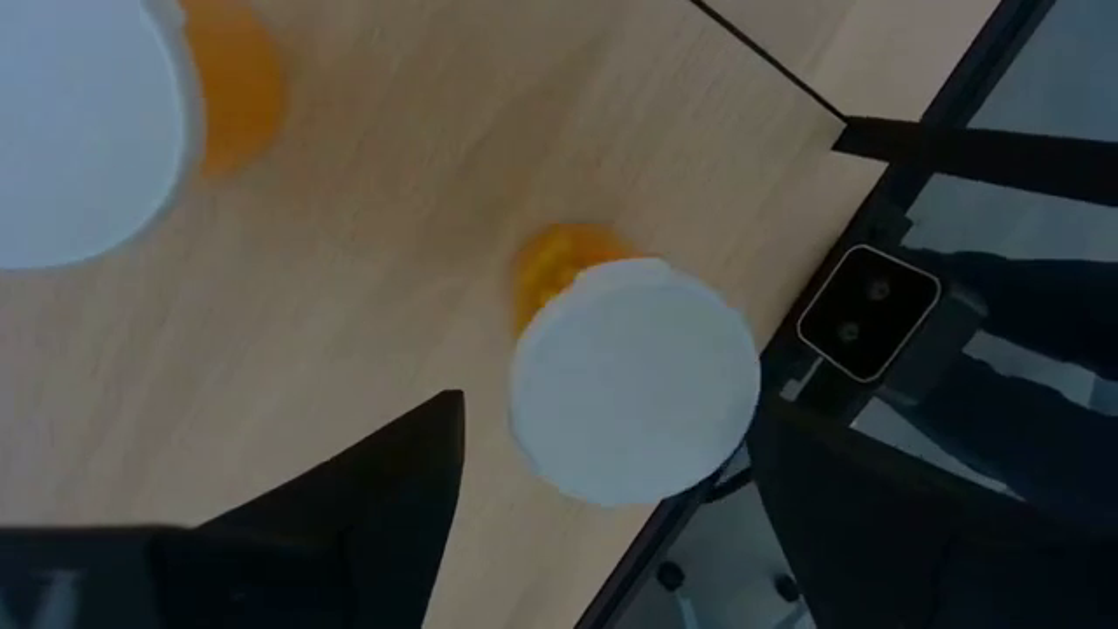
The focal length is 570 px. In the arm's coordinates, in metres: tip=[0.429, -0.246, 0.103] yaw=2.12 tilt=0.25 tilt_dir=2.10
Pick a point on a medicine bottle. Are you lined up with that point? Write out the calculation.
Medicine bottle: pixel (633, 406)
Spot straight below the gripper: (615, 418)
Gap right in the image: about -0.001 m
Gap up in the image: about 0.009 m
Image right, in the arm's axes = (cos(yaw), sin(yaw)) = (cos(2.12), sin(2.12)) = (-0.522, 0.853)
Image up, in the arm's axes = (-sin(yaw), cos(yaw)) = (-0.853, -0.522)
Move = gap right * image right + gap up * image up = -0.001 * (-0.522, 0.853) + 0.009 * (-0.853, -0.522) = (-0.007, -0.006) m
Goal = tip + move = (0.429, -0.246) + (-0.007, -0.006) = (0.422, -0.252) m
Distance to move = sqrt((-0.007)^2 + (-0.006)^2) = 0.009 m
Lined up (within 0.02 m)? 0.009 < 0.02, so yes
